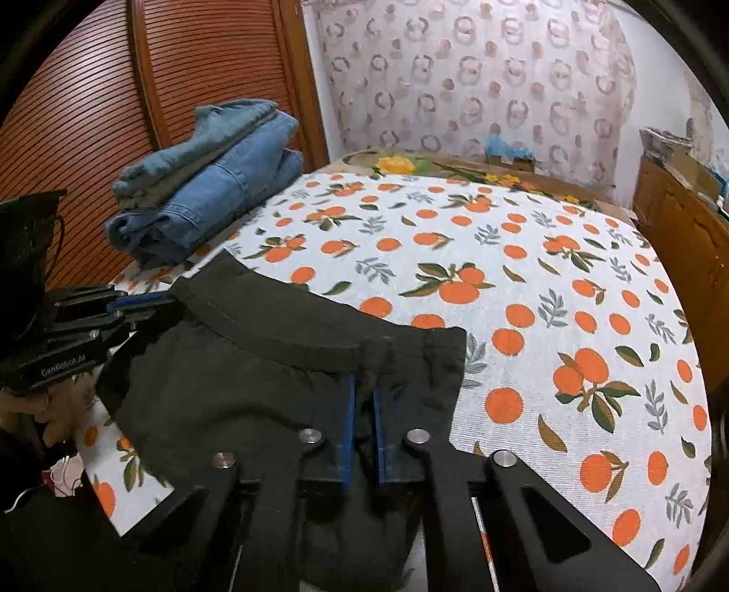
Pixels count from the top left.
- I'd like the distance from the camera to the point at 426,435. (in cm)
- 8.1 cm
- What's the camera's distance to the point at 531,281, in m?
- 0.190 m
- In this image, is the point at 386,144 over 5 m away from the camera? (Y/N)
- N
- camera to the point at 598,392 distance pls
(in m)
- 0.119 m
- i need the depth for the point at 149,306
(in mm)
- 166 mm
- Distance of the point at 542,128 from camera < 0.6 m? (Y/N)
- N
